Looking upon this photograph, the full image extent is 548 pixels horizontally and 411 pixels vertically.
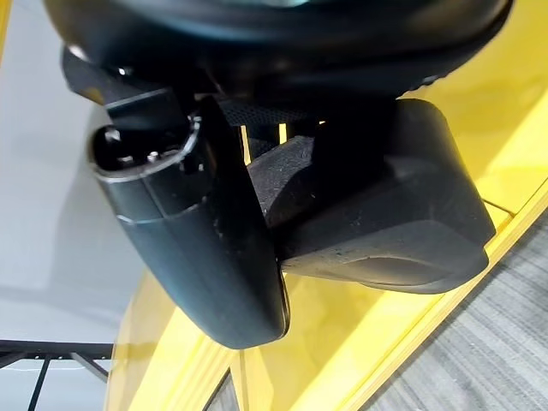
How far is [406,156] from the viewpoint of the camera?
8.0 cm

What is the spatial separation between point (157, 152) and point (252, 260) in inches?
1.46

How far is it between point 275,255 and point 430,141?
60mm

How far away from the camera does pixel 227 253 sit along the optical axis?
69mm

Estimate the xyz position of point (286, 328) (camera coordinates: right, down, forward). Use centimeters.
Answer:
(0.5, 3.9, 8.8)

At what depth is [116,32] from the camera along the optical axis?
0.155 ft

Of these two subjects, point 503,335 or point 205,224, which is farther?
point 503,335

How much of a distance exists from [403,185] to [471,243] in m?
0.041

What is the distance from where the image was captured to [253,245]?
7.3 centimetres

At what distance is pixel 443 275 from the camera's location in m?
0.104

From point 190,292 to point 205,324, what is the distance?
0.014 meters

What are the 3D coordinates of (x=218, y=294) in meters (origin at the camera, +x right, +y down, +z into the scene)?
(-0.015, 0.023, 0.072)

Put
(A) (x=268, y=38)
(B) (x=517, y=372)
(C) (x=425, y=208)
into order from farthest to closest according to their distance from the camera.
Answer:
1. (B) (x=517, y=372)
2. (C) (x=425, y=208)
3. (A) (x=268, y=38)

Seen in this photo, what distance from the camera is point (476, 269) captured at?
4.15 inches

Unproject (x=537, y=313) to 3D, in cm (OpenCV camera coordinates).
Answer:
(52.9, 20.2, 50.6)

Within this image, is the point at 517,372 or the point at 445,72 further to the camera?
the point at 517,372

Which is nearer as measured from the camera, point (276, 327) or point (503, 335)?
point (276, 327)

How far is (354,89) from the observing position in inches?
2.50

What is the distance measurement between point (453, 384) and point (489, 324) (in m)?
0.161

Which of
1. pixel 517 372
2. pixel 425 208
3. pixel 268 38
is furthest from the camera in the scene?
pixel 517 372

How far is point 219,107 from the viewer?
64 mm

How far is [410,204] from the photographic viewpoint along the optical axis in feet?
0.262

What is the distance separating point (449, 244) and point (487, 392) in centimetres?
69.0
